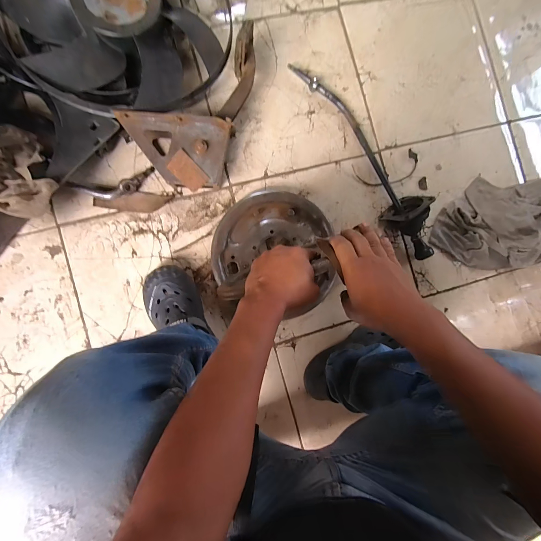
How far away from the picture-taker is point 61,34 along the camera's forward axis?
0.538 m

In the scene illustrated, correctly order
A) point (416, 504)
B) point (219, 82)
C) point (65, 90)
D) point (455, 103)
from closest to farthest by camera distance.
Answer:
1. point (416, 504)
2. point (65, 90)
3. point (219, 82)
4. point (455, 103)

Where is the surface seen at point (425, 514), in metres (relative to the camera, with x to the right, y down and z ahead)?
(0.176, 0.277, 0.312)

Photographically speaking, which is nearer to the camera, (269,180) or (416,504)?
(416,504)

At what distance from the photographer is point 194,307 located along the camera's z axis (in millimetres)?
610

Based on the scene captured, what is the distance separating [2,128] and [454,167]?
1.022m

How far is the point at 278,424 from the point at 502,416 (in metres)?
0.526

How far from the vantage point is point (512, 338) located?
74.3 cm

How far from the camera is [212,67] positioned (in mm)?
581

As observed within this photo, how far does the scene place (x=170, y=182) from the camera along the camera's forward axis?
607mm

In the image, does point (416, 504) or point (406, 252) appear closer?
point (416, 504)

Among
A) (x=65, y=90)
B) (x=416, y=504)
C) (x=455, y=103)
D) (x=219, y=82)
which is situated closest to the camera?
(x=416, y=504)

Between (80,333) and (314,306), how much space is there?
53.6 cm

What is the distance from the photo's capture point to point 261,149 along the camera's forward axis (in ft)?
2.224

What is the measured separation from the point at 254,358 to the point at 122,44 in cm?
67.1

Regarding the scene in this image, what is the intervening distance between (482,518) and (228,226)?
595mm

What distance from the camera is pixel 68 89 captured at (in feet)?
1.790

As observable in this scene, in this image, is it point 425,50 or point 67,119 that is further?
point 425,50

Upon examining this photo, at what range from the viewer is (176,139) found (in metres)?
0.584

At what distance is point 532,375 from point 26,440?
469mm

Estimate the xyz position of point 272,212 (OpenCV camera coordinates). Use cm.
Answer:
(0.4, -13.7, 65.2)

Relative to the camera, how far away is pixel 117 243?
0.631m

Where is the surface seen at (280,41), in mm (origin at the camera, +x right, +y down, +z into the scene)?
(26, -563, 676)
